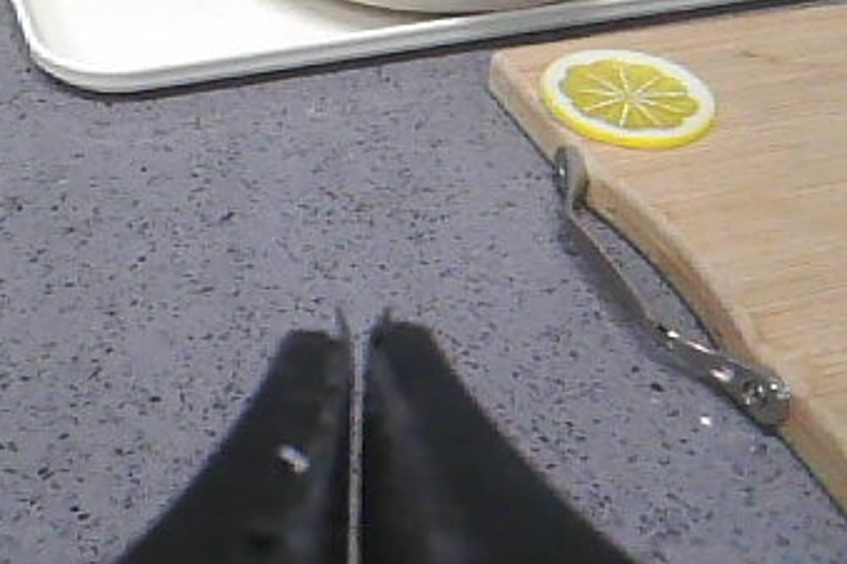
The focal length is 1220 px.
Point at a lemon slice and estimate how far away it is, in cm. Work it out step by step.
Location: (635, 101)
Opposite edges: (540, 80), (712, 115)
Size in pixels = sqrt((712 - 540)**2 + (115 - 80)**2) = 176 px
True size ~ 5.7 cm
Distance = focal length * true size / size in pixels = 1220 * 5.7 / 176 = 39.5 cm
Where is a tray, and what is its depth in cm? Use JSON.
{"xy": [146, 3], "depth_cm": 49.1}
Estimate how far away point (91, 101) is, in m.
0.429
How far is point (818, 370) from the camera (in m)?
0.312
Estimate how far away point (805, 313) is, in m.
0.329
